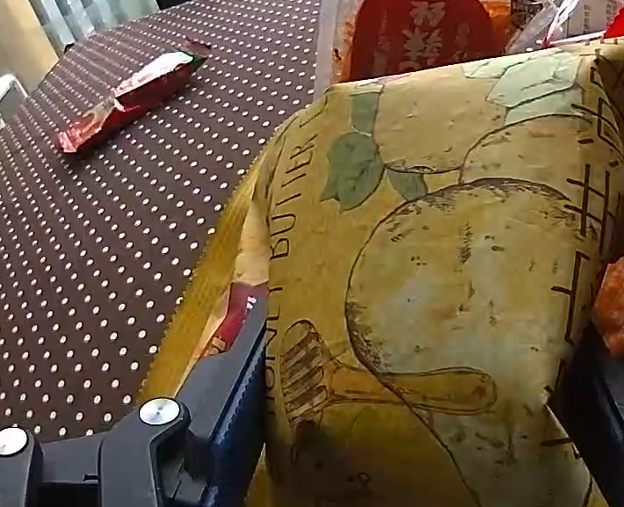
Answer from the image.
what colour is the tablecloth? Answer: dark brown with white
From the viewpoint of this shot, is the spot at x=44, y=2 under 5400 millimeters away? Reply YES or NO. Answer: YES
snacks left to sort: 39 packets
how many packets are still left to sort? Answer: there are 39 packets left to sort.
From this vantage point, how far off is the spot at x=392, y=361? Answer: 79 millimeters
How far from the camera would you say the yellow honey-butter chip bag at pixel x=441, y=262 is? Answer: 81 millimeters
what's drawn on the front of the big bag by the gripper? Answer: it has drawings of potatoes, green leaves and a honey dipper.
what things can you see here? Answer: there's a big snack bag between the gripper's jaws, a small wrapped snack on the tablecloth, and some more packets at the top.
So which is further, the spot at x=9, y=0 or the spot at x=332, y=392? Answer: The spot at x=9, y=0
